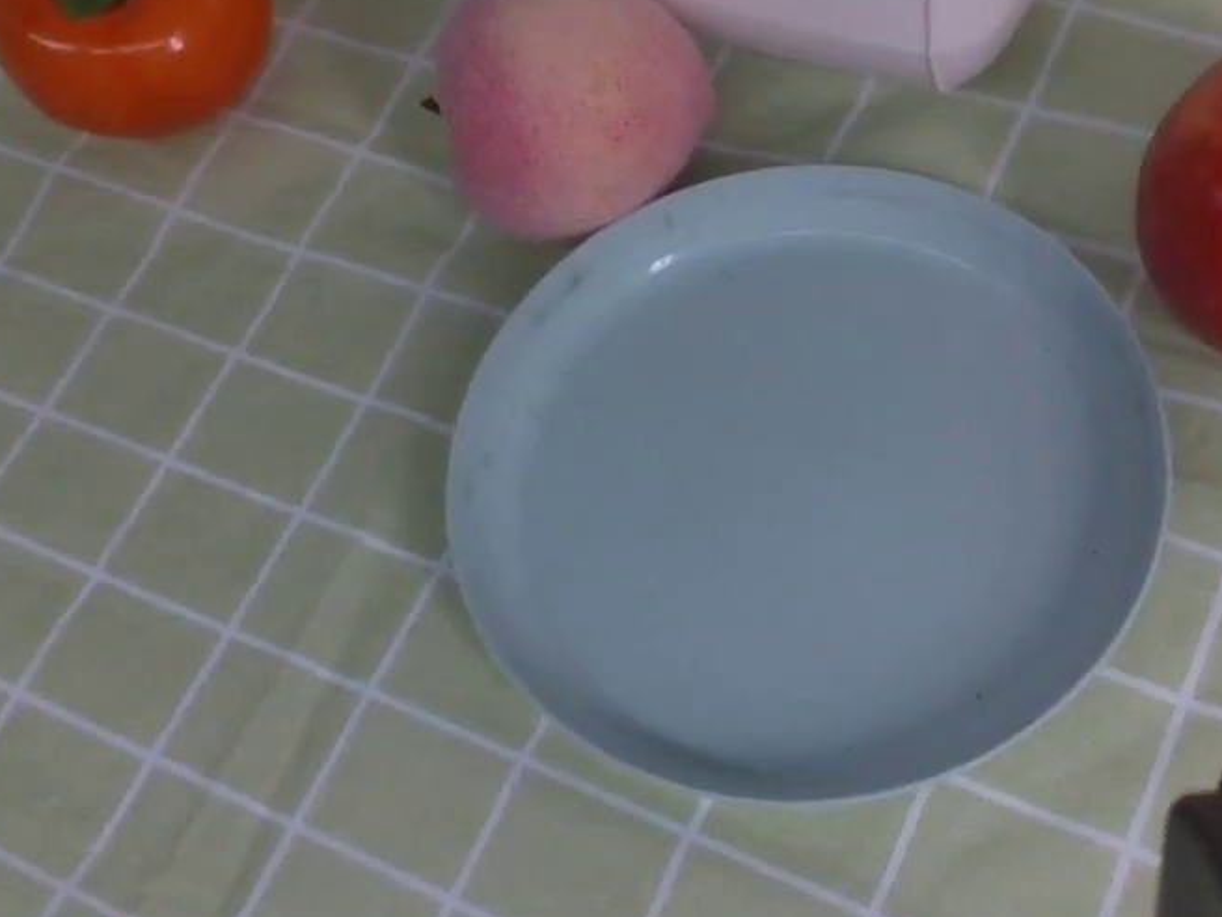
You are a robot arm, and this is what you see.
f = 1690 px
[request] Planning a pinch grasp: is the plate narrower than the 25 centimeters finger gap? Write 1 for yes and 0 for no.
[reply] 1
